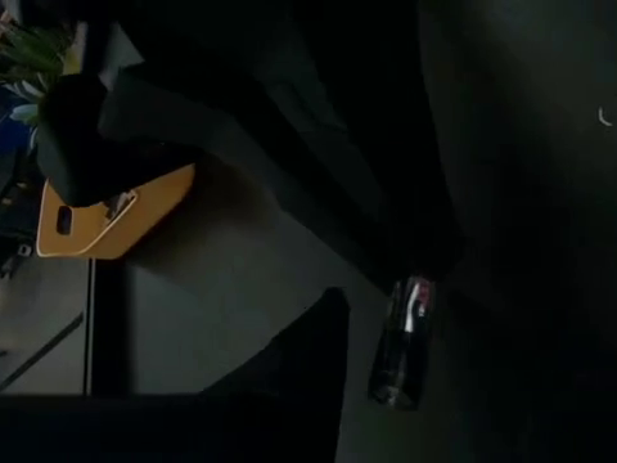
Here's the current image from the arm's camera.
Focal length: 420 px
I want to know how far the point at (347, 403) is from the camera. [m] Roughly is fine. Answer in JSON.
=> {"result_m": 0.19}
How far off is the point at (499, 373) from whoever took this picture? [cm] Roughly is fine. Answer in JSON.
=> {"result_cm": 7}
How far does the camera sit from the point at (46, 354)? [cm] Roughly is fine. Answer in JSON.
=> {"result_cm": 260}
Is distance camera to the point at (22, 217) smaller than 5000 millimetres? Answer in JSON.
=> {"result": true}
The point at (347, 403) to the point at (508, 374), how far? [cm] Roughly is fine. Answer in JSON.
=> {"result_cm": 14}
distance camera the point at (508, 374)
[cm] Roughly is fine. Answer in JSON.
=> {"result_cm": 6}
